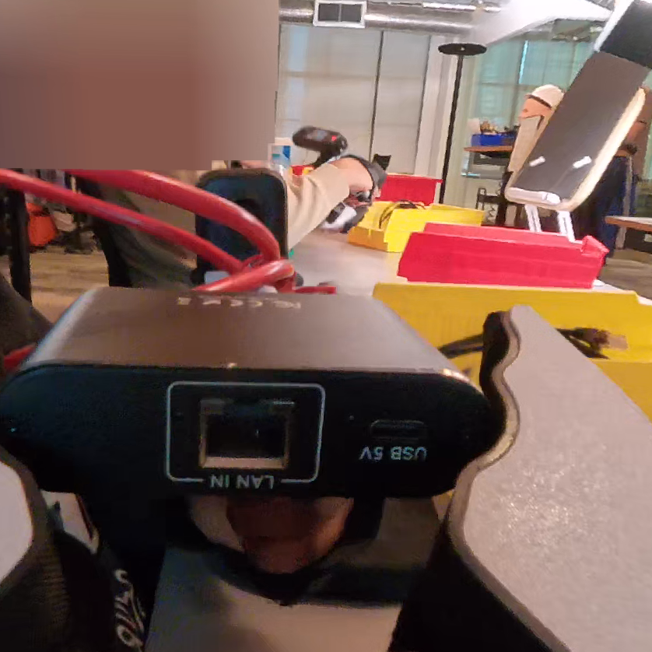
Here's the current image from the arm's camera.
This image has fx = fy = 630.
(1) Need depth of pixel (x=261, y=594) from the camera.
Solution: It's 30.4 centimetres away.
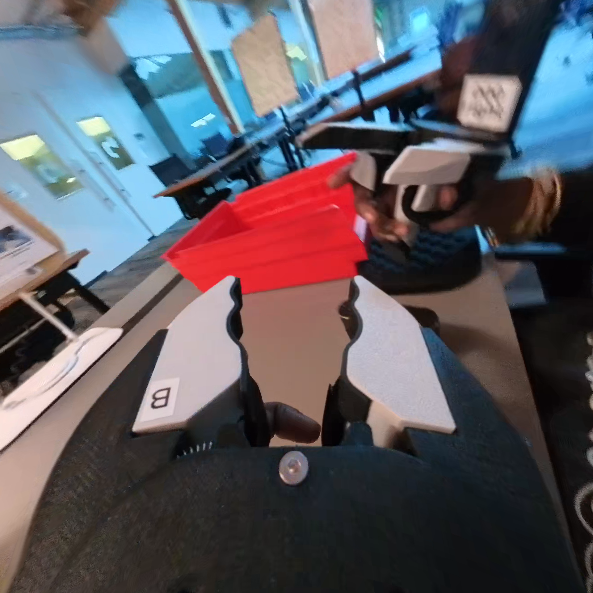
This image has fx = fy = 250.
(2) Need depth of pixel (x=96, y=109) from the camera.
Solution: It's 413.1 centimetres away.
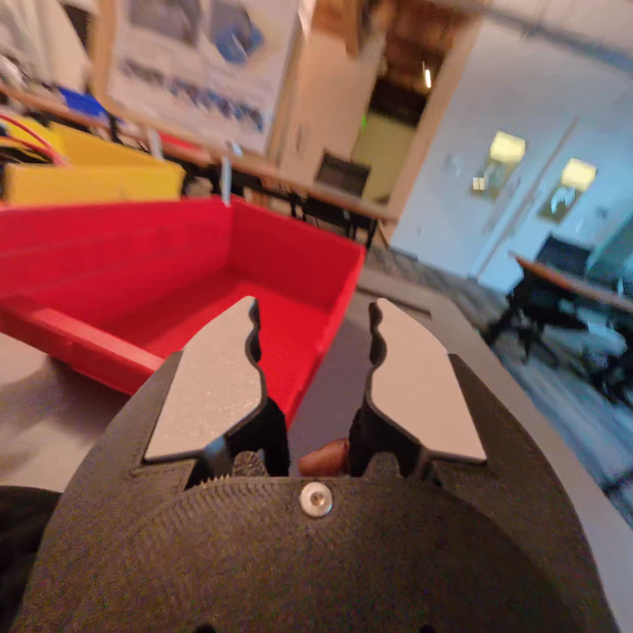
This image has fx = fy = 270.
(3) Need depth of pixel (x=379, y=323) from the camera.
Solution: It's 10.7 centimetres away.
